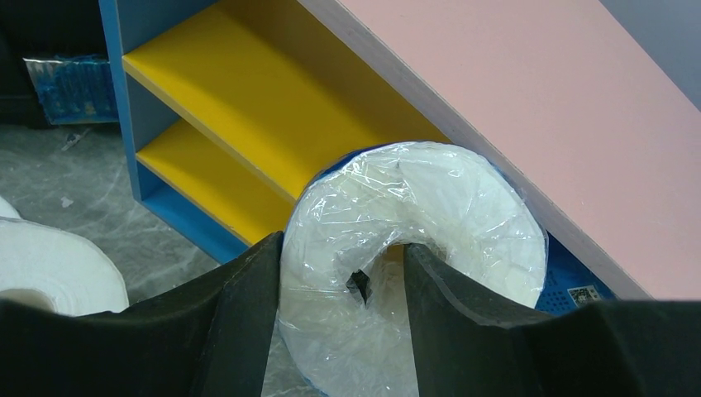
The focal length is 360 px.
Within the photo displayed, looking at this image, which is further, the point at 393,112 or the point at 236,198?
the point at 236,198

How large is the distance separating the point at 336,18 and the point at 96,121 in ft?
1.229

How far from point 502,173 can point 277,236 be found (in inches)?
3.56

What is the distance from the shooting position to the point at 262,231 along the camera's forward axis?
1.162 ft

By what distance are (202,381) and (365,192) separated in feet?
0.259

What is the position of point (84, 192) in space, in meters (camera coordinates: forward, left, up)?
(0.418, 0.320, 0.005)

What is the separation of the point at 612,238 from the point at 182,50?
0.262 m

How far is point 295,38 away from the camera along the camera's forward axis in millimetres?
281

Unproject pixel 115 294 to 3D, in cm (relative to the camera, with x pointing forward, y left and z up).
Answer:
(23.3, 15.9, -6.4)

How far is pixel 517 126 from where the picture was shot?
146mm

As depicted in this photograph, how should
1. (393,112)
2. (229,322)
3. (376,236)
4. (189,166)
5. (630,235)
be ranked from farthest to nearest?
(189,166) → (393,112) → (630,235) → (376,236) → (229,322)

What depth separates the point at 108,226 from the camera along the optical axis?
41.7cm

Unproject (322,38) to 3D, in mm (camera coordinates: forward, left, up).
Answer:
(294, 28, 130)

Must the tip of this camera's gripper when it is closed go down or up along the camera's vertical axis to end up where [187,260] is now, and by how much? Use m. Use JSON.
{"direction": "down", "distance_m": 0.061}

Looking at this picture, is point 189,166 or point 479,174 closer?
point 479,174

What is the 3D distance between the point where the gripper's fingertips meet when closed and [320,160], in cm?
11.5

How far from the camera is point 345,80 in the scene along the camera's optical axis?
29.0cm

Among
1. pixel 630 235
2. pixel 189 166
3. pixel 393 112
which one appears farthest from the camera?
pixel 189 166

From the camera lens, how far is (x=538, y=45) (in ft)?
0.594

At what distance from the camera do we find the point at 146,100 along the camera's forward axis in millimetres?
275

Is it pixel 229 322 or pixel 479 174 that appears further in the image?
pixel 479 174

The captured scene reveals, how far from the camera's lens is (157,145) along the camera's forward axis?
0.335m

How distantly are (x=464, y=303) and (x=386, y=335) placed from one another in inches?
2.64

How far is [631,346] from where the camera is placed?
0.031 meters

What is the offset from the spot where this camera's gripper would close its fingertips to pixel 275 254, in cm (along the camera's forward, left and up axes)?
(-2.2, 2.3, -0.2)

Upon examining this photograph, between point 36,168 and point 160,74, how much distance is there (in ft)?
1.009

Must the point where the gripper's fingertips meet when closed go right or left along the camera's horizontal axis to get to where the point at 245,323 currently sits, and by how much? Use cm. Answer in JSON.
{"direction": "left", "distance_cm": 2.4}
